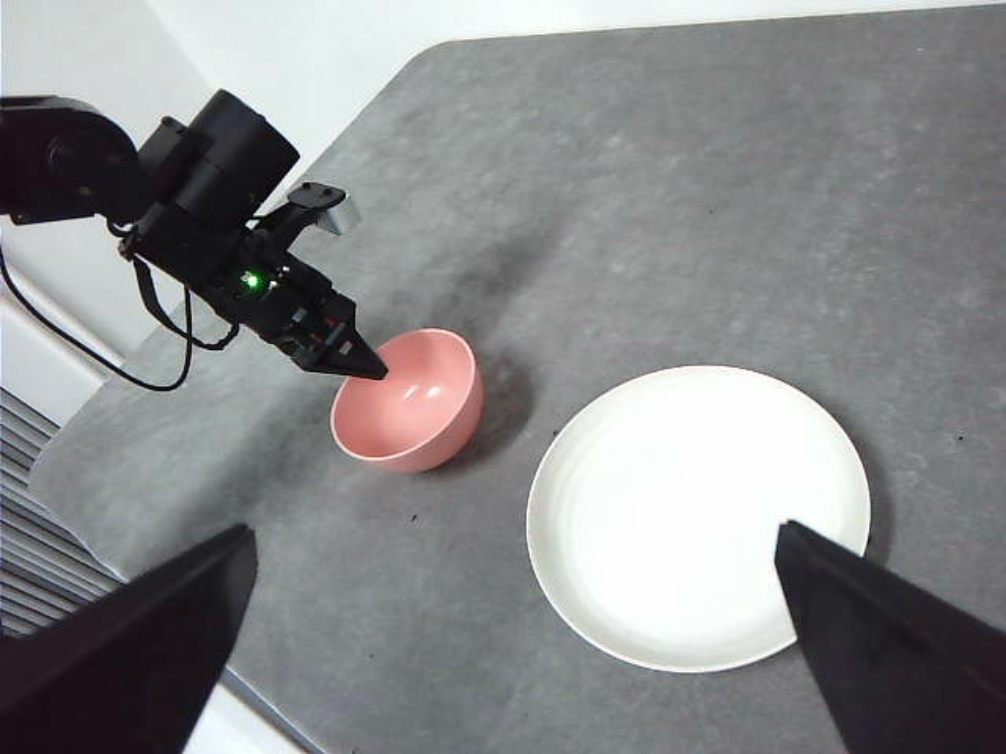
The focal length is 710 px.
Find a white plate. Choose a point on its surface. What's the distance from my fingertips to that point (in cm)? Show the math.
Where the fingertips would meet: at (521, 545), depth ~ 12.3 cm
White plate: at (665, 490), depth ~ 45.6 cm
Ahead = object depth - fingertip depth = 45.6 - 12.3 = 33.3 cm
Right of the fingertips ~ 9.6 cm
Down from the fingertips ~ 4.5 cm
Total distance = sqrt(ahead**2 + right**2 + down**2) = sqrt(33.3**2 + 9.6**2 + 4.5**2) = 34.9 cm
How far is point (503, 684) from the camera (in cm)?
42.7
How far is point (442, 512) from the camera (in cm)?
52.0
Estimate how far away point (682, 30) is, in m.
0.795
